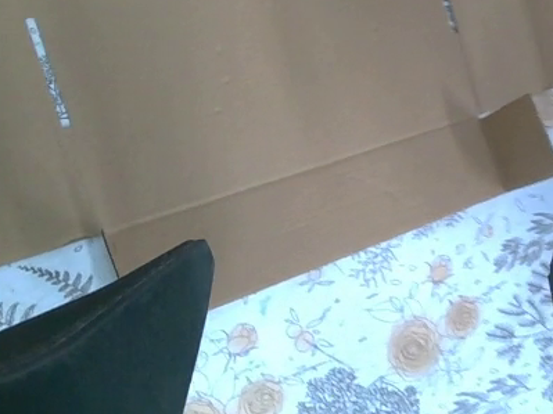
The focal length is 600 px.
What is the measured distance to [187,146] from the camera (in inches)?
14.00

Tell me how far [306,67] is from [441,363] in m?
0.219

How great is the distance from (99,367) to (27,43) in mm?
279

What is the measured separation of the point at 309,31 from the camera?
37.5cm

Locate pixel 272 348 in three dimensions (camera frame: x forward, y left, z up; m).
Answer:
(0.371, 0.001, -0.085)

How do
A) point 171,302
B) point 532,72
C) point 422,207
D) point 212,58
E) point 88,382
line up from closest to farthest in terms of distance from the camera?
1. point 88,382
2. point 171,302
3. point 212,58
4. point 422,207
5. point 532,72

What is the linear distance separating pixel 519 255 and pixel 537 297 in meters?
0.036

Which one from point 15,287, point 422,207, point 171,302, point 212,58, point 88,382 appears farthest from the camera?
point 422,207

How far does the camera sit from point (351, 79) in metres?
0.381

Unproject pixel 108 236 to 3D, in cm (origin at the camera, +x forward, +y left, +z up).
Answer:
(34.6, 8.8, -1.5)

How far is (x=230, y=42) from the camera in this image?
14.26 inches

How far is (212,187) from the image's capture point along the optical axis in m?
0.359

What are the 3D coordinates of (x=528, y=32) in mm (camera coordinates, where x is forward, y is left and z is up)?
(417, -189, 132)

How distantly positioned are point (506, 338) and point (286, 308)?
169mm

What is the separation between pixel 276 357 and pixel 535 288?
0.201m

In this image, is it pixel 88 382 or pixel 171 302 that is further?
pixel 171 302

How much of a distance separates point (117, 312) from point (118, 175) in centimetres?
25.0

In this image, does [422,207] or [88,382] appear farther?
[422,207]

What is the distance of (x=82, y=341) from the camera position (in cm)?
9.5

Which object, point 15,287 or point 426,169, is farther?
point 426,169

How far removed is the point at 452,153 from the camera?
39.6cm

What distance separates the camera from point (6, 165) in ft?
1.095

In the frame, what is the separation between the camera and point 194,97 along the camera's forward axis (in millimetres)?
357
